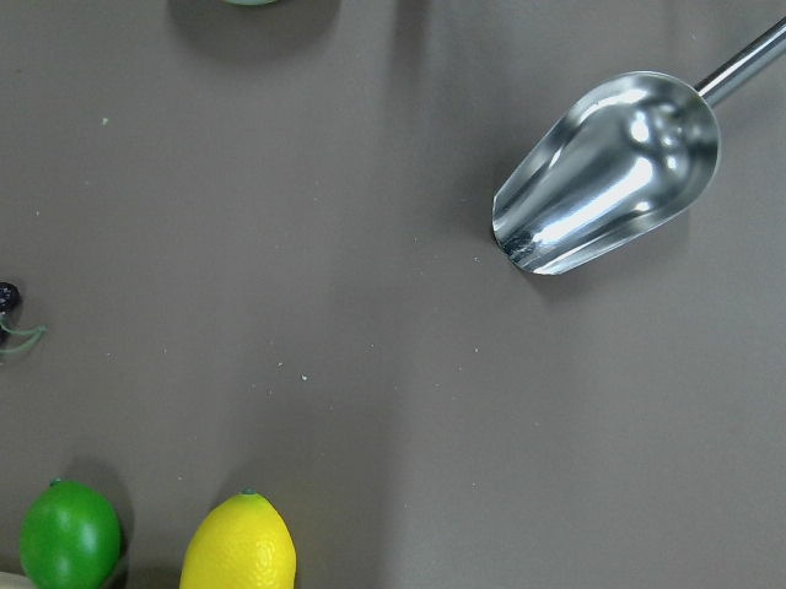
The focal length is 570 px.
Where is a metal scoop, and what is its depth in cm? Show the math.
Position in the image: (631, 153)
Edge pixels: (614, 78), (682, 209)
Size in the image = √((682 − 614)² + (209 − 78)²) = 148 px
Physical size ≈ 9.4 cm
Depth = focal length × physical size ÷ size in the image = 570 × 9.4 ÷ 148 = 36.2 cm
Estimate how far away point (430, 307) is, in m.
0.389
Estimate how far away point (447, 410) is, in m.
0.379
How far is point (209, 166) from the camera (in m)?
0.416
